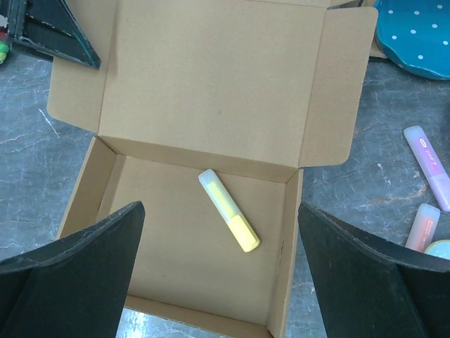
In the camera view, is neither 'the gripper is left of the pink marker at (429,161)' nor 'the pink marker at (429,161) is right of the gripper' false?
yes
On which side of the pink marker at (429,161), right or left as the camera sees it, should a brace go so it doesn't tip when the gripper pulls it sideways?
left
